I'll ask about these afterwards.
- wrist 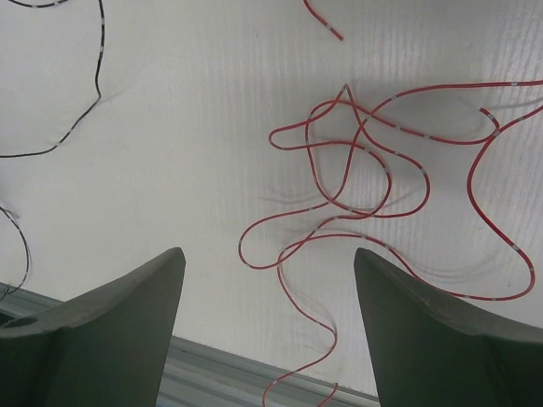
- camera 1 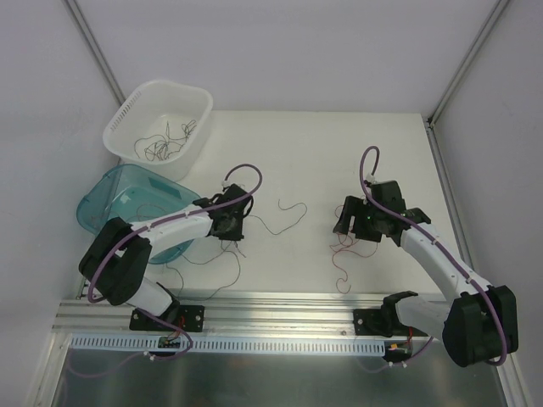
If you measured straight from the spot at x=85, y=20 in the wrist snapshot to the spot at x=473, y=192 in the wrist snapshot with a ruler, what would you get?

roughly 25.4 cm

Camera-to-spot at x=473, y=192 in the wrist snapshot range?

roughly 17.9 cm

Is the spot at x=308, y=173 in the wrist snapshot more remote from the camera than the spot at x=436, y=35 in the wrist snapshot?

yes

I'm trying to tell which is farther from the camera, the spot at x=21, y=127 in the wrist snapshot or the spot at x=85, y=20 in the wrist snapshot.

the spot at x=21, y=127 in the wrist snapshot

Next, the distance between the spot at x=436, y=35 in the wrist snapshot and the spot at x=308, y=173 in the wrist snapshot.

roughly 9.1 cm

